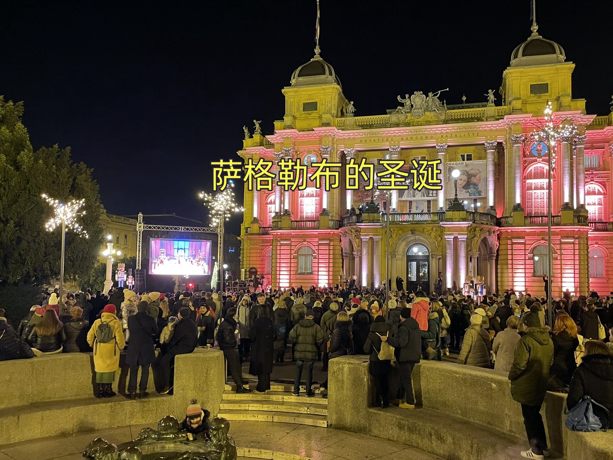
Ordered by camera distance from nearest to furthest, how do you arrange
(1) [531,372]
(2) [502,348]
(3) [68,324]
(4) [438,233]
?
(1) [531,372]
(2) [502,348]
(3) [68,324]
(4) [438,233]

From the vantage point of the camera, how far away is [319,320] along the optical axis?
541 inches

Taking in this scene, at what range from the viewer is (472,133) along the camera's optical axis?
133ft

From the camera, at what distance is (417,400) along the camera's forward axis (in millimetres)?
8146

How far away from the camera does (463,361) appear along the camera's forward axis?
28.5ft

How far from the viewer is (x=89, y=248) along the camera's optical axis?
26.0 m

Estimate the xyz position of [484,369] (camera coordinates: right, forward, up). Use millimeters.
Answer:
(2717, 7488, -2123)

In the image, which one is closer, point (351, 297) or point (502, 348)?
point (502, 348)

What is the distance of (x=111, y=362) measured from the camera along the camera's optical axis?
8.31 metres

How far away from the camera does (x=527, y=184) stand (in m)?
39.8

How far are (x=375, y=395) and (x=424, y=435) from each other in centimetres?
120

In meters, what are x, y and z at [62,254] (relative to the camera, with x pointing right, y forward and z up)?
(-8.71, 17.92, -0.89)

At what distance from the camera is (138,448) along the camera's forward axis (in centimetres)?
431

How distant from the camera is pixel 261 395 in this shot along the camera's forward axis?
9.45m

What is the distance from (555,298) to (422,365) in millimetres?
32578

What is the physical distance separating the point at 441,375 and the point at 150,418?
4.86 m

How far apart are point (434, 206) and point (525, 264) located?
831 cm

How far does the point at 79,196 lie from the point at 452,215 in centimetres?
2379

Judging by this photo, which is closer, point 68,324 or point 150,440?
point 150,440

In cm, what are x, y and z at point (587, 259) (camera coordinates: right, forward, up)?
(2111, 3679, -223)

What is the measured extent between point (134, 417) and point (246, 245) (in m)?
38.1

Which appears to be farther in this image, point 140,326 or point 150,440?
point 140,326

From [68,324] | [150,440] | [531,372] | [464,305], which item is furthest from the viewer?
[464,305]
